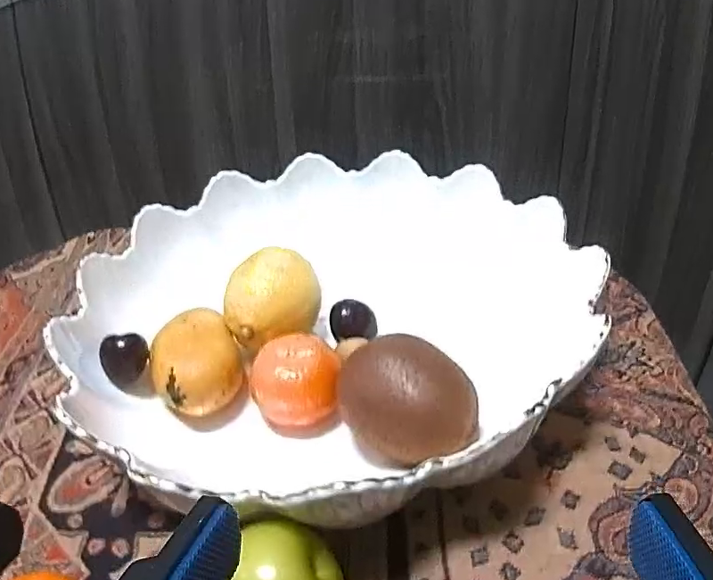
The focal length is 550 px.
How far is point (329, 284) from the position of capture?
0.37 m

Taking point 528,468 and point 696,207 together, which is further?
point 696,207

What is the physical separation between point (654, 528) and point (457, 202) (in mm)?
288

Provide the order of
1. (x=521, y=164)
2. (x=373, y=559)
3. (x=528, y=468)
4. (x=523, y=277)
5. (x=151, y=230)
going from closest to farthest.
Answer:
1. (x=373, y=559)
2. (x=528, y=468)
3. (x=523, y=277)
4. (x=151, y=230)
5. (x=521, y=164)

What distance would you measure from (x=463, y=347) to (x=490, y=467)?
0.12 meters

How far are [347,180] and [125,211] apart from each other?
0.56 meters

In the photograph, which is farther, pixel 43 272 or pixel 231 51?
pixel 231 51

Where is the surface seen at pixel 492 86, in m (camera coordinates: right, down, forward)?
(0.173, -0.275, 0.686)

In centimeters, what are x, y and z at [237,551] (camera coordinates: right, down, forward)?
(-2.7, 5.5, 10.8)

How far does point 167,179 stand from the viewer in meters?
0.78

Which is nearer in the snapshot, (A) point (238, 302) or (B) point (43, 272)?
(A) point (238, 302)

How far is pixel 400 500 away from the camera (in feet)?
0.57

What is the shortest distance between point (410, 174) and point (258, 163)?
1.450 ft

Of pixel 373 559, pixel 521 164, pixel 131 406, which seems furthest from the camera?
pixel 521 164

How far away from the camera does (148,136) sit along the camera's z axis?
2.447 ft

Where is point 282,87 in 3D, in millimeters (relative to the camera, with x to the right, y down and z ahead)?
(-104, -272, 705)

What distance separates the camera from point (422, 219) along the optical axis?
14.43 inches

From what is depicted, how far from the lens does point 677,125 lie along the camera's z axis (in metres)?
0.46

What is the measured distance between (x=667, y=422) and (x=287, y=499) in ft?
0.65

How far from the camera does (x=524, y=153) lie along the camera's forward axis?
735 millimetres

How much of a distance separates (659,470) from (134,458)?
22.9cm

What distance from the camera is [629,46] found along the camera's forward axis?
555 mm

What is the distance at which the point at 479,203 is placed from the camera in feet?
1.13
